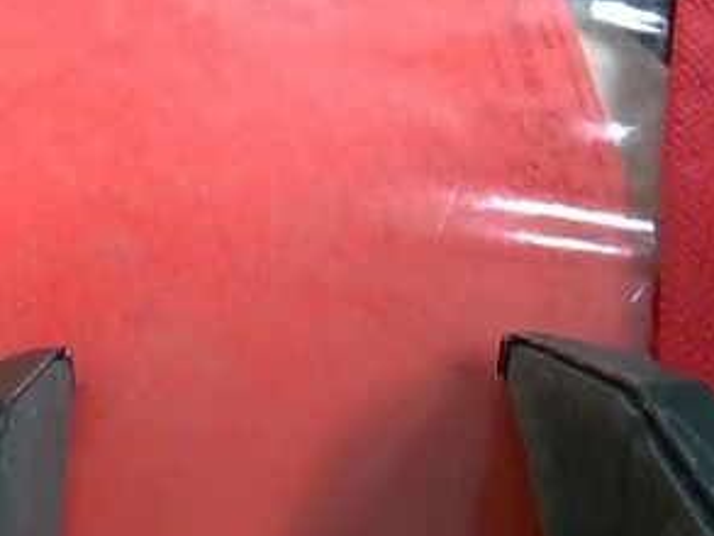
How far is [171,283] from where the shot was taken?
0.384 feet

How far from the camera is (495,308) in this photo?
0.403 feet

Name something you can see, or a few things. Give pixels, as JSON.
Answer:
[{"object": "clear panel", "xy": [142, 169]}]

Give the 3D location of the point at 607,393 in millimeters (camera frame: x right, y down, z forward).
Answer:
(21, 11, 86)

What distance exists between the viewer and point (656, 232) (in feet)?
0.432

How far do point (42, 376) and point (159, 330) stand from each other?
0.022 meters

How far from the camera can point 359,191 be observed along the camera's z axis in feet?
0.421

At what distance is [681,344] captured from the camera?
12.1 centimetres

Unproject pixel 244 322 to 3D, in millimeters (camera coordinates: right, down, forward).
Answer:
(-14, 7, 116)

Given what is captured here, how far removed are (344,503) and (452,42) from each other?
2.79 inches

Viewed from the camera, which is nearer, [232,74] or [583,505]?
[583,505]

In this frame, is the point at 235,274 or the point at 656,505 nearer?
the point at 656,505

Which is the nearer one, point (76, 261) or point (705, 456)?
point (705, 456)

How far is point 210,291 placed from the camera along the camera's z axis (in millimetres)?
117

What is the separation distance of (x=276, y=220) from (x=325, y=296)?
1.2 cm

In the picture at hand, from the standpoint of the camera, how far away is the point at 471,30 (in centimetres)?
14.6

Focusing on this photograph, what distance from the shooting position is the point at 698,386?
0.277 ft
